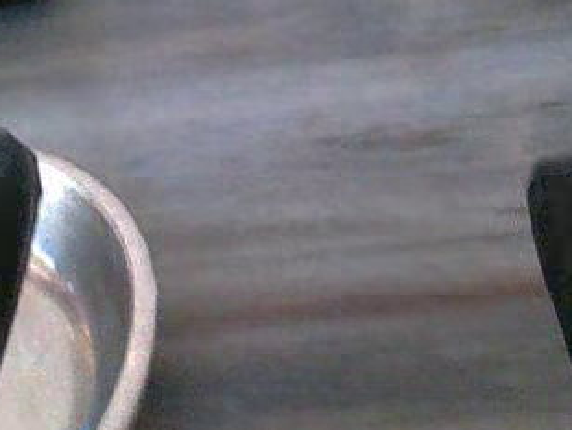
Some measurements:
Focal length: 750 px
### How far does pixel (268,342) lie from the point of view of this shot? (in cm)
18.1

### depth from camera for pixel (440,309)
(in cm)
18.8

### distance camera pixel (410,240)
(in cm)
20.7

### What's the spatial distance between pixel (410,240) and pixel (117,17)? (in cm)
19.0

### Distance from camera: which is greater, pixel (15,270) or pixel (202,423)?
pixel (202,423)

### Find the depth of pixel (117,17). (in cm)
32.9

